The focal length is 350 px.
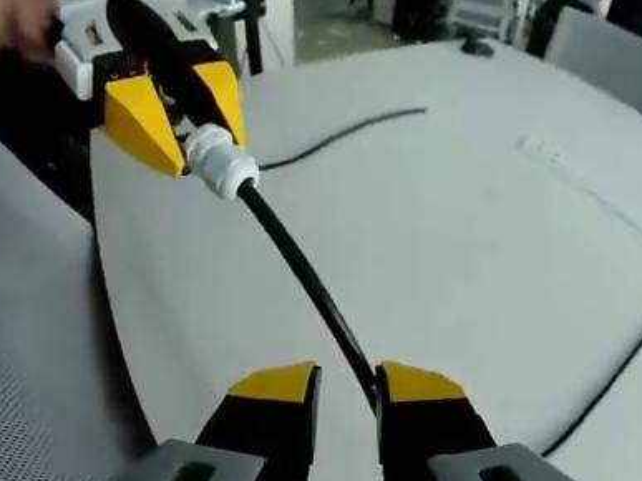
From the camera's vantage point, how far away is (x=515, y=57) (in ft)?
2.69

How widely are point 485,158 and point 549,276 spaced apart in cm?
20.6

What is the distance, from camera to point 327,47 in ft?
9.84

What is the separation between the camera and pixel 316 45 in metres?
3.02

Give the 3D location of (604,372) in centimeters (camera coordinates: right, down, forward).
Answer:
(24.9, 13.0, 22.1)

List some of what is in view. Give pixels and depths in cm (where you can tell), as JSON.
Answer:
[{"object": "cable", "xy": [304, 271]}, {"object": "gland", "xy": [216, 161], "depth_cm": 12.1}]

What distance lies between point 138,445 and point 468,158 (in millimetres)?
488

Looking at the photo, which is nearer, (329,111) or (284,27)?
(329,111)

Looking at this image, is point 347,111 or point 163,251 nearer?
point 163,251

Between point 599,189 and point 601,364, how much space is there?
297 millimetres

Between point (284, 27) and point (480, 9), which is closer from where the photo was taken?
point (284, 27)

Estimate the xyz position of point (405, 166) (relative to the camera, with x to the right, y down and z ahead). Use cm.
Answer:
(10.6, -9.1, 42.1)

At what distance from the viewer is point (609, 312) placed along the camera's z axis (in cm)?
26.2

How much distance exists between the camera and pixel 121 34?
0.14 meters

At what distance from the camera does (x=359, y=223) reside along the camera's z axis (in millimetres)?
353

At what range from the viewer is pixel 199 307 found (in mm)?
283

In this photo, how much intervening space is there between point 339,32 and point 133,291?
388.3 centimetres

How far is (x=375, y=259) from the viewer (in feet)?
1.05
